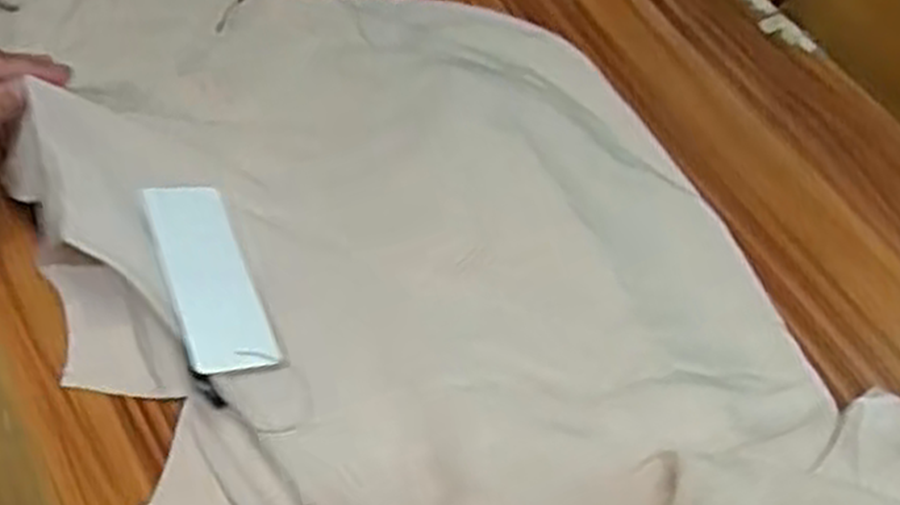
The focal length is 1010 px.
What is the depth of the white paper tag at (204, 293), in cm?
55.2
